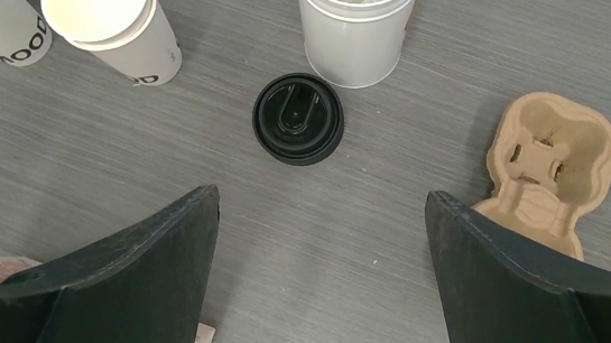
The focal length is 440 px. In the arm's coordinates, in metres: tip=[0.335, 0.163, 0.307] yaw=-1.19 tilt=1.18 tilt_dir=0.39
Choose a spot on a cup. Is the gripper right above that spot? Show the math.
Cup: pixel (6, 29)
Spot straight below the gripper: (331, 257)
Error right in the image ≈ -0.317 m
Error up in the image ≈ 0.207 m
Image right, in the arm's axes = (cos(yaw), sin(yaw)) = (cos(-1.19), sin(-1.19)) = (0.372, -0.928)
Image up, in the arm's axes = (-sin(yaw), cos(yaw)) = (0.928, 0.372)
Move = error right × image right + error up × image up = -0.317 × (0.372, -0.928) + 0.207 × (0.928, 0.372) = (0.074, 0.371) m
Goal = tip + move = (0.335, 0.163) + (0.074, 0.371) = (0.409, 0.534) m
Length of the move = √(0.074² + 0.371²) = 0.378 m
Lined up (within 0.02 m)? 0.378 ≥ 0.02, so no
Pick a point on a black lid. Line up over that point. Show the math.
Black lid: pixel (297, 109)
Spot straight below the gripper: (331, 257)
Error right in the image ≈ -0.033 m
Error up in the image ≈ 0.134 m
Image right, in the arm's axes = (cos(yaw), sin(yaw)) = (cos(-1.19), sin(-1.19)) = (0.372, -0.928)
Image up, in the arm's axes = (-sin(yaw), cos(yaw)) = (0.928, 0.372)
Move = error right × image right + error up × image up = -0.033 × (0.372, -0.928) + 0.134 × (0.928, 0.372) = (0.112, 0.080) m
Goal = tip + move = (0.335, 0.163) + (0.112, 0.080) = (0.447, 0.243) m
Length of the move = √(0.112² + 0.080²) = 0.138 m
Lined up to begin with (within 0.02 m)? 0.138 ≥ 0.02, so no
